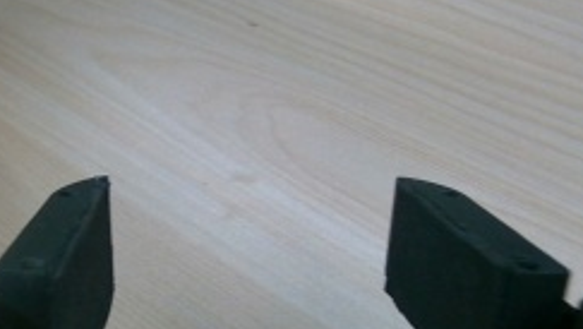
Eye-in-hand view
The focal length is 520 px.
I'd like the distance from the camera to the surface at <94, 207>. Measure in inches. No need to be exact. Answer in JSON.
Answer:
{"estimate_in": 3}
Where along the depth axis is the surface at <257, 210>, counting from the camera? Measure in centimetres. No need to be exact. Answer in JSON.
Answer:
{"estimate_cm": 20}
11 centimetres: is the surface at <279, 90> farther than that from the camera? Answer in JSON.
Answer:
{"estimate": true}
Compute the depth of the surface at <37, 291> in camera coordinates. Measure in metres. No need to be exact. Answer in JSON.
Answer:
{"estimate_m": 0.06}
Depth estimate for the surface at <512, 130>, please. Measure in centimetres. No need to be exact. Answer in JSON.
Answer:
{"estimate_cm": 23}
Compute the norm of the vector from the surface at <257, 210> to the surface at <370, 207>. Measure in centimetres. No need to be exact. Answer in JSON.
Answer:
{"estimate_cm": 4}
